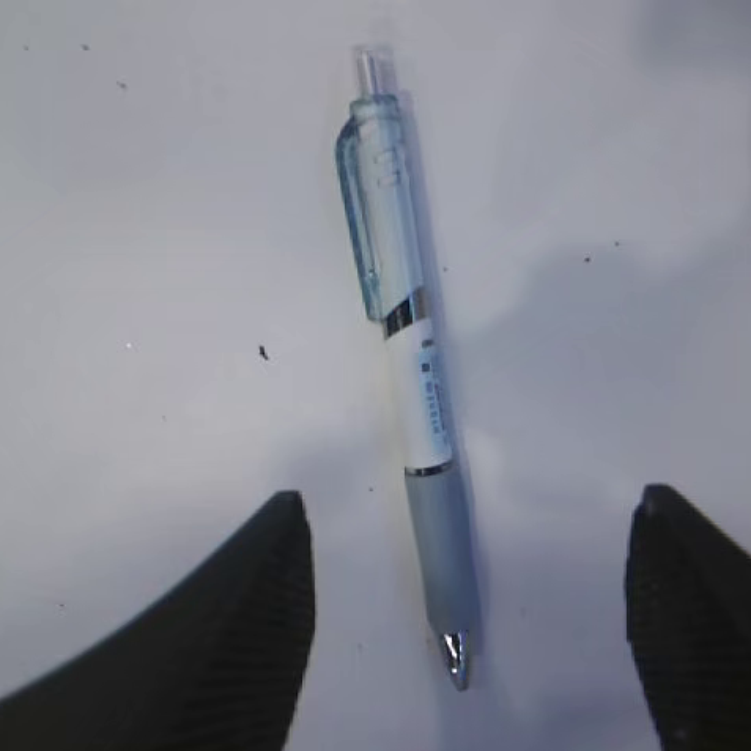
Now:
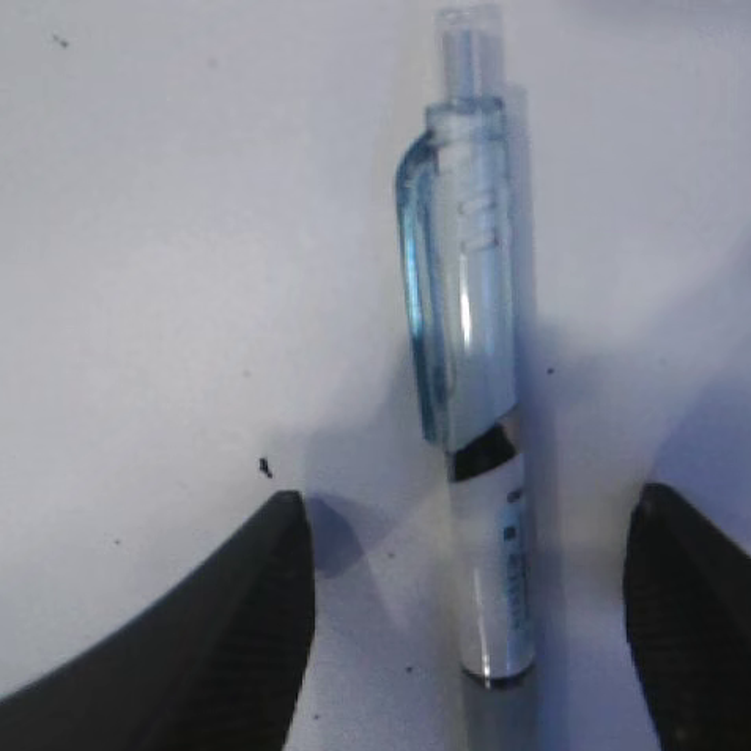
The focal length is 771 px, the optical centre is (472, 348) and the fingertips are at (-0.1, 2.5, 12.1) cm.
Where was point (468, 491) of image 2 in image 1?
[396, 342]
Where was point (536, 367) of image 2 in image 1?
[435, 265]
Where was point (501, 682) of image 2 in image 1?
[430, 470]
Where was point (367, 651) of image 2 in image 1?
[340, 476]
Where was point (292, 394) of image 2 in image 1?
[272, 298]
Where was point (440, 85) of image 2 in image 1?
[357, 91]
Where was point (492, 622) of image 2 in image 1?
[418, 430]
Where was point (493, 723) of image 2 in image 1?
[428, 499]
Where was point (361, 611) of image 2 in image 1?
[335, 447]
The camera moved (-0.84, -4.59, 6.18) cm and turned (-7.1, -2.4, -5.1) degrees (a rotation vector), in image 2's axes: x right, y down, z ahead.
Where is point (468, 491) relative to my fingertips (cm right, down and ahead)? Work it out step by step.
Same point in image 1: (396, 342)
Lens distortion: small
Without the rotation = (396, 342) rotated by (7.1, 2.4, 5.1) degrees = (433, 241)
Disparity in y = 241 − 491 = -250 px
Pixels from centre = 241 − 348 = -107 px
Depth = (focal length × move down − pixels from centre × move ahead) ÷ disparity = (771 × (-4.59) − (-107) × 6.18) ÷ (-250) = (-3538.89 − (-661.26)) ÷ (-250) = -2877.63 ÷ (-250) = 11.5 cm
Right of the camera = (x − centre x) × depth ÷ focal length = (468 − 472) × 11.5 ÷ 771 = -0.1 cm
Down from the camera = (y − centre y) × depth ÷ focal length = (491 − 348) × 11.5 ÷ 771 = 2.1 cm
From the fingertips = (right, down, depth) − fingertips = (-0.1, 2.1, 11.5) − (-0.1, 2.5, 12.1) = (0.0, -0.4, -0.6) cm
Between the fingers? yes
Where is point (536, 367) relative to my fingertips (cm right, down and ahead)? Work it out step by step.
Same point in image 1: (435, 265)
Lens distortion: small
Without the rotation = (435, 265) rotated by (7.1, 2.4, 5.1) degrees = (479, 165)
Disparity in y = 165 − 367 = -202 px
Pixels from centre = 165 − 348 = -183 px
Depth = (focal length × move down − pixels from centre × move ahead) ÷ disparity = (771 × (-4.59) − (-183) × 6.18) ÷ (-202) = (-3538.89 − (-1130.94)) ÷ (-202) = -2407.95 ÷ (-202) = 11.9 cm
Right of the camera = (x − centre x) × depth ÷ focal length = (536 − 472) × 11.9 ÷ 771 = 1.0 cm
Down from the camera = (y − centre y) × depth ÷ focal length = (367 − 348) × 11.9 ÷ 771 = 0.3 cm
From the fingertips = (right, down, depth) − fingertips = (1.0, 0.3, 11.9) − (-0.1, 2.5, 12.1) = (1.1, -2.2, -0.2) cm
Between the fingers? no
